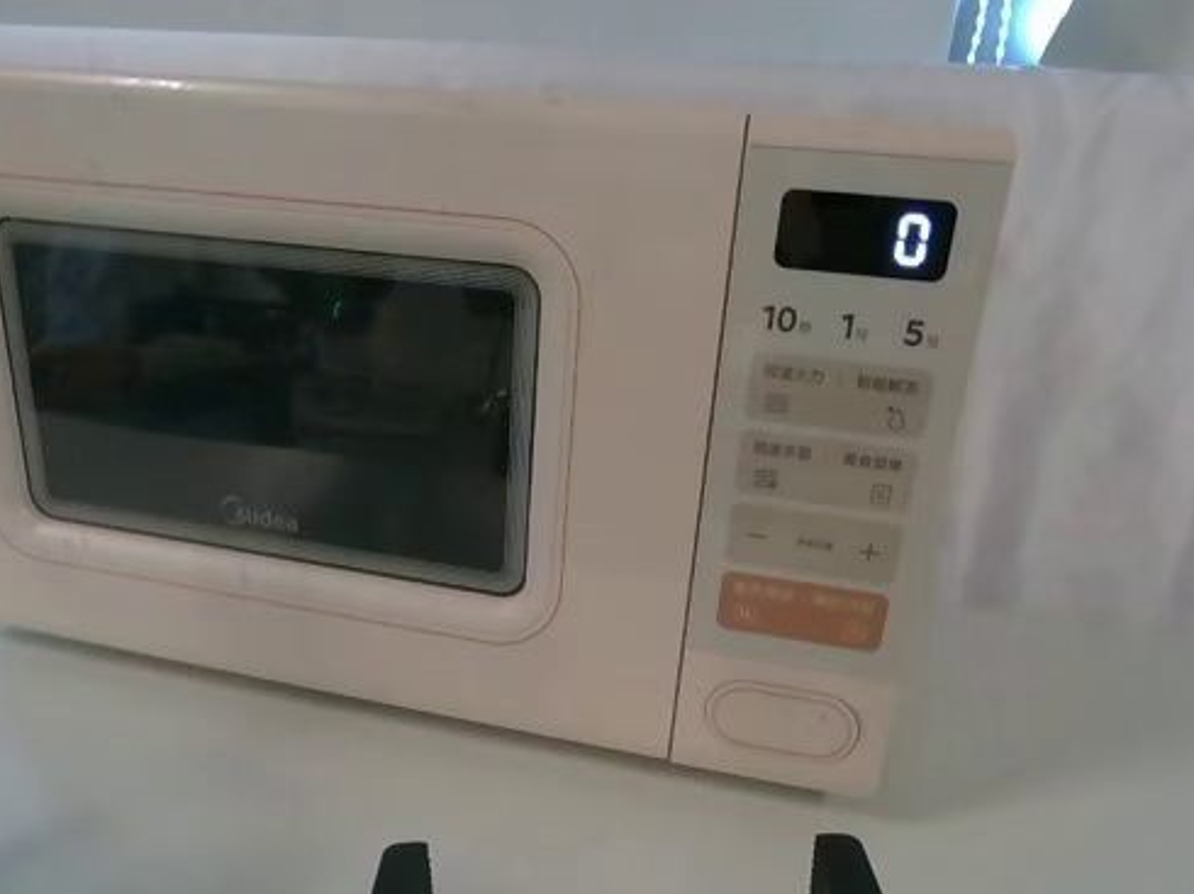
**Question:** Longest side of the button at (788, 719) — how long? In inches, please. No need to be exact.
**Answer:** Roughly 2 inches.

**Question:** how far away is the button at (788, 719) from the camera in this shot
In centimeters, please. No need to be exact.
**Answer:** Roughly 36 centimeters.

